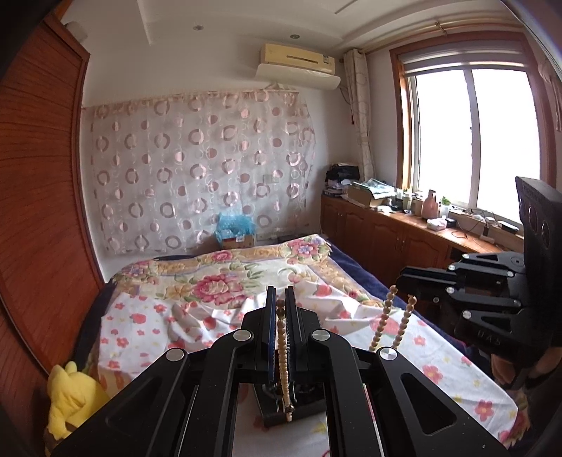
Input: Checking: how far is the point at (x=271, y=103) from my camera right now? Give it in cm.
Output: The point at (x=271, y=103) sits about 182.8 centimeters away.
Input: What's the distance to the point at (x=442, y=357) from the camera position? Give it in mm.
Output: Estimated at 329 millimeters.
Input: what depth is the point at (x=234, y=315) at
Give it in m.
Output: Somewhere near 0.881 meters.
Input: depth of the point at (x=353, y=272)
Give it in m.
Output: Estimated at 1.225 meters.
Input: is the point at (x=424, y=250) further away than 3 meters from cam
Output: no
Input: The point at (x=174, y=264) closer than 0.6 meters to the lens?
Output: no
